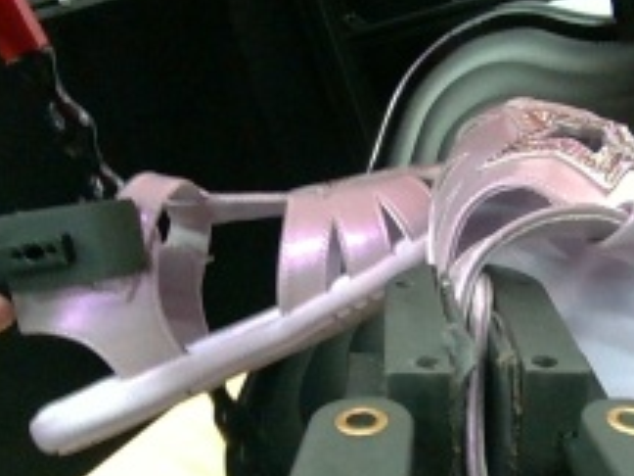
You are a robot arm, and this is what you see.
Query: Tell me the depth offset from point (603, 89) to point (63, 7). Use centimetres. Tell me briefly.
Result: About 83.0 centimeters further away.
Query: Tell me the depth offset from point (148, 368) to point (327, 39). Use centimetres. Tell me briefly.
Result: About 117.3 centimeters further away.
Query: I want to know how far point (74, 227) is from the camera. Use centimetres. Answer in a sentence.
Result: The depth is 19.5 centimeters.
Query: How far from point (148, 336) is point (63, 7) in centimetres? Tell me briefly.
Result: Approximately 105.5 centimeters.
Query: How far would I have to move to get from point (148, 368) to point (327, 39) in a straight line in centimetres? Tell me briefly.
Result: 126.2 centimeters or so.
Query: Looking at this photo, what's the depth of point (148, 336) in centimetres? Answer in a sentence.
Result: Its depth is about 20.8 centimeters.
